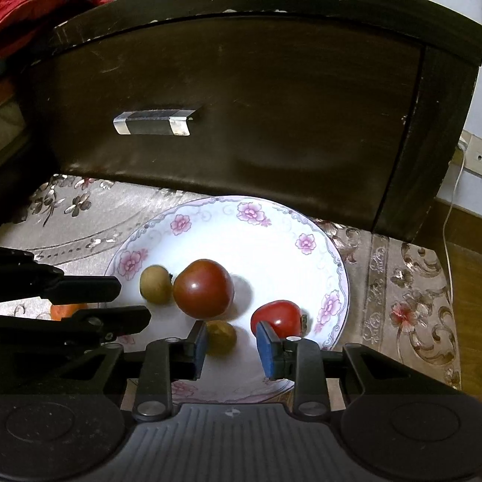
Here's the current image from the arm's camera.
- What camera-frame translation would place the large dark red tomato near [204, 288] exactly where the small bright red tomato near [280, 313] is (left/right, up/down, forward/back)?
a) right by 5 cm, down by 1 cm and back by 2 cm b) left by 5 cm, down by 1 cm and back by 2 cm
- a)
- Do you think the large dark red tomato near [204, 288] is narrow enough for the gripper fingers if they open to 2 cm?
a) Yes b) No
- b)
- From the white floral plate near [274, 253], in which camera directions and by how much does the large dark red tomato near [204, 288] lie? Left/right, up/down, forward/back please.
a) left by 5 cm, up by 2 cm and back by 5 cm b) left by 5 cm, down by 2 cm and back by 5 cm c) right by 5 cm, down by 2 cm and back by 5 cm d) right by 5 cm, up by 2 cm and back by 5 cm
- b)
